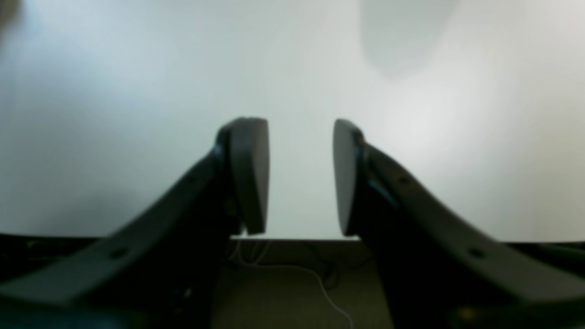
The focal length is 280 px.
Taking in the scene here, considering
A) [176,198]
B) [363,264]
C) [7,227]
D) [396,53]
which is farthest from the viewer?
[363,264]

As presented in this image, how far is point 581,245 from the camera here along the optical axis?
0.247 m

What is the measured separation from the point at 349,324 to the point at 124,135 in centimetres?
98.4

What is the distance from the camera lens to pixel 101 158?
0.623 feet

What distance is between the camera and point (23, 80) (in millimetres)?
185

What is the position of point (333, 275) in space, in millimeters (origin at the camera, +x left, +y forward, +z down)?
(-142, 946, 379)

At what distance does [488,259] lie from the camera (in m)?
0.053

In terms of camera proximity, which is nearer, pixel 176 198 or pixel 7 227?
pixel 176 198

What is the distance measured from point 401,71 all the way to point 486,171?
0.116m

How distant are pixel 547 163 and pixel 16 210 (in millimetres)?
425

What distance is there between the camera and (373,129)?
0.222 metres

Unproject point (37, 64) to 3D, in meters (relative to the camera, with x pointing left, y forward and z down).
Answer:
(0.172, 0.187, -0.068)

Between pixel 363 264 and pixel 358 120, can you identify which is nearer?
pixel 358 120

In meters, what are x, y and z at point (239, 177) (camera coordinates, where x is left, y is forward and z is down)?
(0.016, 0.085, 0.004)

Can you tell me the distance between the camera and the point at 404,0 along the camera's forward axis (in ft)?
0.777

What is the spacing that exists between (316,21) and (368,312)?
0.995m

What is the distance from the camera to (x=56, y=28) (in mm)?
190

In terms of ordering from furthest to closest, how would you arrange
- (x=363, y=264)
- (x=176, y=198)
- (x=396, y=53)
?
(x=363, y=264) → (x=396, y=53) → (x=176, y=198)

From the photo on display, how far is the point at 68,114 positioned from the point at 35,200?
0.060 m

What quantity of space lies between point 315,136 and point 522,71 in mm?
215

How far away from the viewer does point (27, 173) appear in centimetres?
18.3

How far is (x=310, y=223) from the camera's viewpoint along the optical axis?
0.686ft
